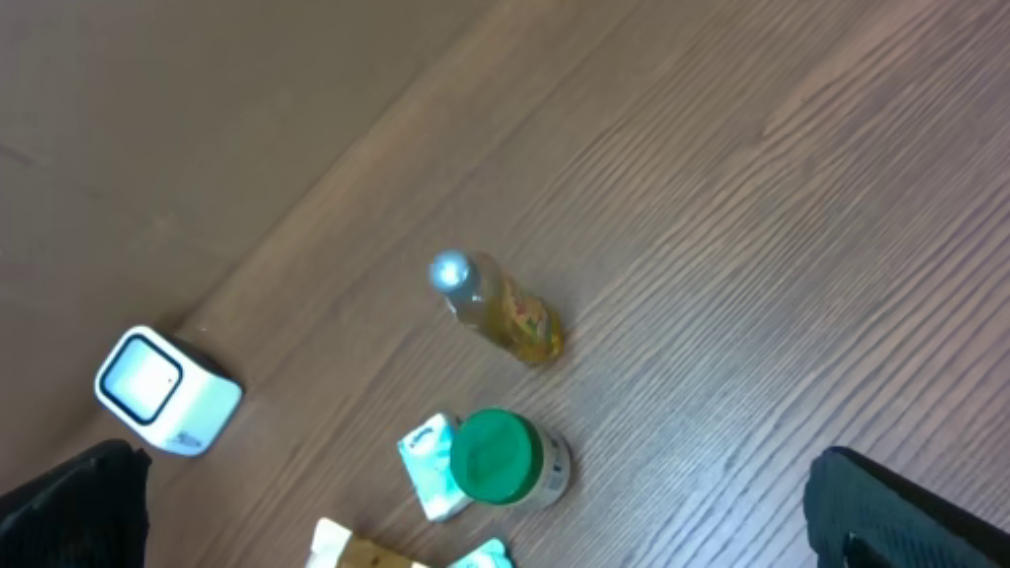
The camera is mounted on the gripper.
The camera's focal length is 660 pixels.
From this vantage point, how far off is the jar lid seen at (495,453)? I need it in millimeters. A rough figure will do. 470 mm
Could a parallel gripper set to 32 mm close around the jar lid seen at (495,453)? nope
